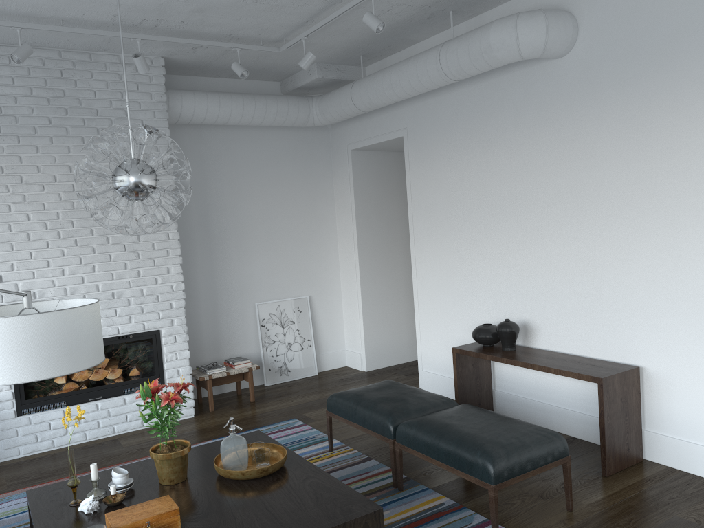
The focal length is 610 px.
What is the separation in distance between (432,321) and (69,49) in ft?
12.7

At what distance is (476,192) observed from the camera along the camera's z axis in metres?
5.03

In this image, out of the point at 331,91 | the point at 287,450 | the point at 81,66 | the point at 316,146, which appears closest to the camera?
the point at 287,450

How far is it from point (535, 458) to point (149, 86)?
426 cm

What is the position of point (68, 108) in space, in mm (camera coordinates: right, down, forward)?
(-2298, -1262, 4941)

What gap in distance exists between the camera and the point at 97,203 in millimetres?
2809

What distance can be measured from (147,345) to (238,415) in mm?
1020

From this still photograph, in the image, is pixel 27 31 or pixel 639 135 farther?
pixel 27 31

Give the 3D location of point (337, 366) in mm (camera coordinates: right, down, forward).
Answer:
(-170, 1183, 7020)

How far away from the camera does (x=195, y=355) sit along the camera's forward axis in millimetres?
6144

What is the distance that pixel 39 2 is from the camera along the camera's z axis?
3942mm

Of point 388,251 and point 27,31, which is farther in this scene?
point 388,251

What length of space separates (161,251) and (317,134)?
7.81 feet

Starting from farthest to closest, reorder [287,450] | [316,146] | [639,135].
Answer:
[316,146]
[639,135]
[287,450]

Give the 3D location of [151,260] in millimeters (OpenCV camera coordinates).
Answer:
(-1746, -27, 5310)

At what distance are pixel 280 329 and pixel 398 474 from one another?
122 inches

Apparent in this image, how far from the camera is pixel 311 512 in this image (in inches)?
106

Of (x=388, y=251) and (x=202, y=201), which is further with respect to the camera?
(x=388, y=251)

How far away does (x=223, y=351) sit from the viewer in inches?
248

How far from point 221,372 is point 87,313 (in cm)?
393

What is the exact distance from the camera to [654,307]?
3.81m

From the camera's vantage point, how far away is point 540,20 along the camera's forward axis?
400 centimetres

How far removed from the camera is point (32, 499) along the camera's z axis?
304 centimetres
